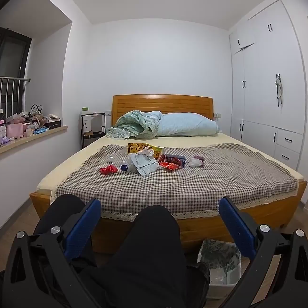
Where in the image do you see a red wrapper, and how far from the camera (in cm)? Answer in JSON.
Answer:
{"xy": [108, 170], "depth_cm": 70.6}

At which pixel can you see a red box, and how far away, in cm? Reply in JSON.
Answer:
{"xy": [173, 160], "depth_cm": 81.7}

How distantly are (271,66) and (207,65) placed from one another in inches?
47.61

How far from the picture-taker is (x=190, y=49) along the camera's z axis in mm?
2025

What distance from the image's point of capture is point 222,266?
0.52 meters

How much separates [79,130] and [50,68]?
1.14 meters

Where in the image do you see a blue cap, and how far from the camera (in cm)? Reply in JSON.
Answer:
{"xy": [124, 167], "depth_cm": 74.9}

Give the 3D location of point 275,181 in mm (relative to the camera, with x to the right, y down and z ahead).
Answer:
(647, 146, 571)

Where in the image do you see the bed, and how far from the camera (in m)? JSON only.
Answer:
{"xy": [268, 208], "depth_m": 0.569}

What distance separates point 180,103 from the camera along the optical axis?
2.25 m

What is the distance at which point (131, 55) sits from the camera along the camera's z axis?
80.14 inches

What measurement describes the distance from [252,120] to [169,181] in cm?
185.6

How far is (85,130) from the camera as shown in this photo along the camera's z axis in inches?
79.89

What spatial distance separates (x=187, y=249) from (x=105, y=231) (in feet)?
1.38

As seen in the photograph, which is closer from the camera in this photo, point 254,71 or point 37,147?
point 37,147

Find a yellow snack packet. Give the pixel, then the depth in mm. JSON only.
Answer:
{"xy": [138, 148], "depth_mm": 787}

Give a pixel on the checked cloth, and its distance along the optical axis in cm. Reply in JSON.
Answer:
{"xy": [208, 180], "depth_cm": 65.1}

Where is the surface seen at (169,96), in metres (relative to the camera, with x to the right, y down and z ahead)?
(0.240, -0.921, 2.229)

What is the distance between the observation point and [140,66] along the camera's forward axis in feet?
6.93

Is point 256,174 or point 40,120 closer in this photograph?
point 256,174

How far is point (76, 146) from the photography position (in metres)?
2.07

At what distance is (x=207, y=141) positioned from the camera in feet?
4.87
